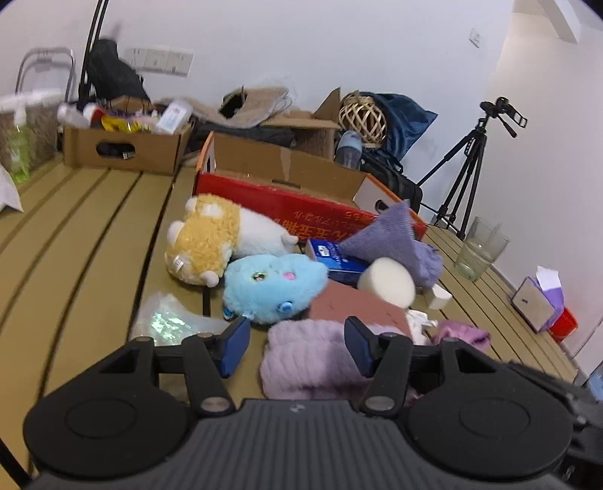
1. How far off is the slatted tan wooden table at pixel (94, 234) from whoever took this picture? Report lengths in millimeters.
242 mm
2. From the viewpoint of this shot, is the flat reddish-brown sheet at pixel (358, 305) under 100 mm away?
No
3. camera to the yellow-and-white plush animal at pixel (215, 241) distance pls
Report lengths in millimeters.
230 mm
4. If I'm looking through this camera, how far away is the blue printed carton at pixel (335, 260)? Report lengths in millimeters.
315 mm
